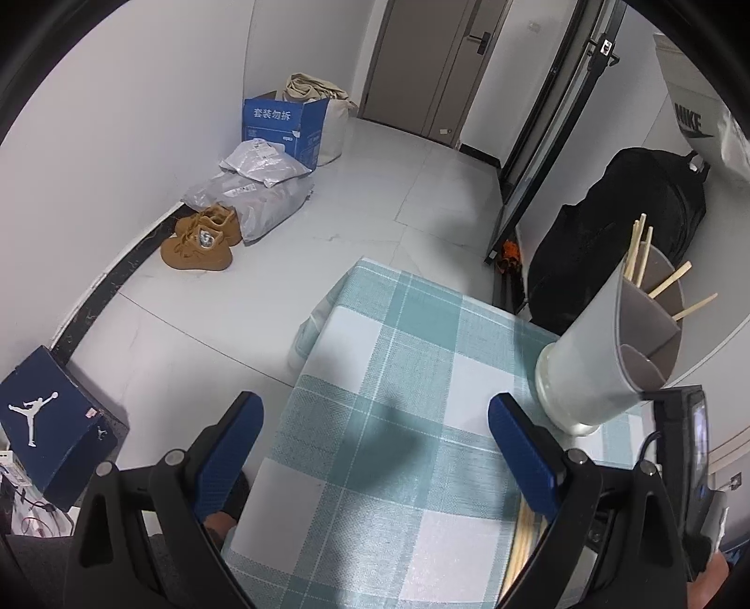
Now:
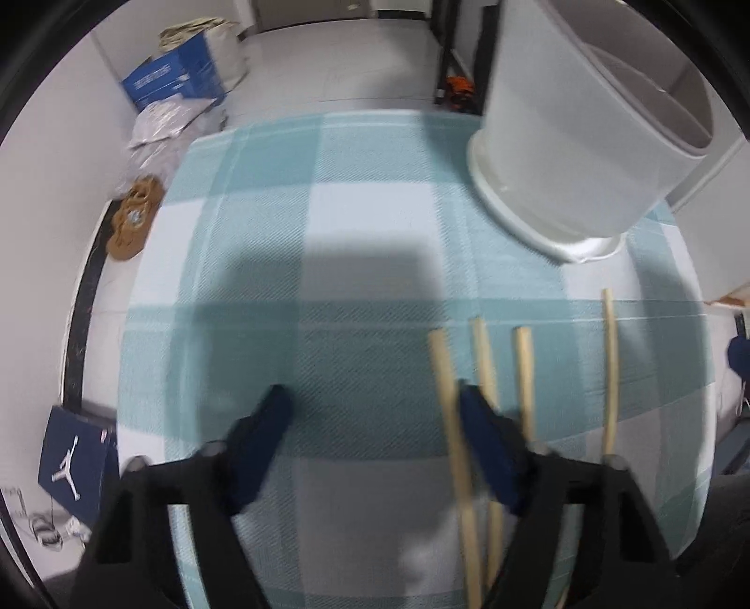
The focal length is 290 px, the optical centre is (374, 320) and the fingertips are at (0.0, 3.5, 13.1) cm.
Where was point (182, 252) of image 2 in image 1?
[362, 358]
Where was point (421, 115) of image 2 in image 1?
[514, 321]
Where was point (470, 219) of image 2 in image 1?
[528, 401]
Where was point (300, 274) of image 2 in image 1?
[444, 409]
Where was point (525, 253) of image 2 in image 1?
[549, 426]
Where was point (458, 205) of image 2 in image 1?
[524, 392]
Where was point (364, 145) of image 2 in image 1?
[483, 334]
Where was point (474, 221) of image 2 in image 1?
[530, 402]
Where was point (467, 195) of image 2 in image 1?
[528, 386]
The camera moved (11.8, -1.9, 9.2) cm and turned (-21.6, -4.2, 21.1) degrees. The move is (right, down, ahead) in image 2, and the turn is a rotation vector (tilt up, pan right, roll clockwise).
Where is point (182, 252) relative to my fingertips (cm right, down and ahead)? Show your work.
Match in image 1: (362, 358)
Lens distortion: too large to triangulate
Depth ~ 14.2 cm
Right of the camera ~ -11.5 cm
Down from the camera ~ -4.1 cm
Offset = (right, down, depth) - fingertips = (-11.5, -4.1, 14.2) - (0.0, 3.5, 13.1) = (-11.5, -7.6, 1.1) cm
Between the fingers? no
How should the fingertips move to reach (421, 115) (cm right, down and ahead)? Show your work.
Match in image 1: (514, 321)
Lens distortion: too large to triangulate
Depth ~ 17.3 cm
Right of the camera ~ 3.5 cm
Down from the camera ~ -15.2 cm
Offset = (right, down, depth) - fingertips = (3.5, -15.2, 17.3) - (0.0, 3.5, 13.1) = (3.5, -18.7, 4.2) cm
Between the fingers? no
